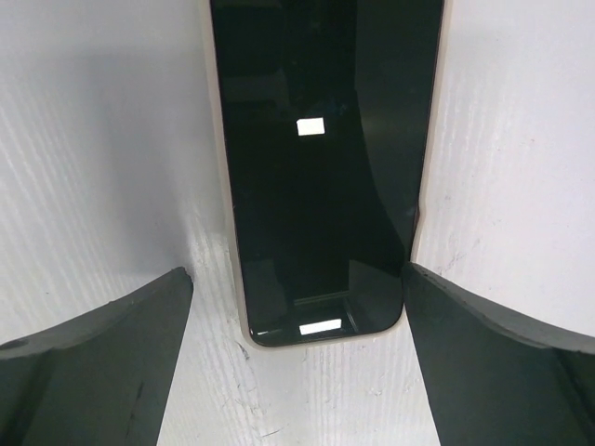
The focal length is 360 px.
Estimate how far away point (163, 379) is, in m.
0.12
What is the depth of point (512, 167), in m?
0.15
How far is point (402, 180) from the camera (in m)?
0.14
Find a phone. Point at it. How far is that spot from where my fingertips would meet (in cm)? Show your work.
Where the fingertips would meet: pixel (295, 270), depth ≈ 14.9 cm
Phone: pixel (325, 79), depth ≈ 11.6 cm
Ahead = object depth - fingertip depth = 11.6 - 14.9 = -3.3 cm
Right of the fingertips ≈ 1.0 cm
Down from the fingertips ≈ -6.5 cm
Straight-line distance = √(ahead² + right² + down²) = √((-3.3)² + 1.0² + (-6.5)²) = 7.4 cm
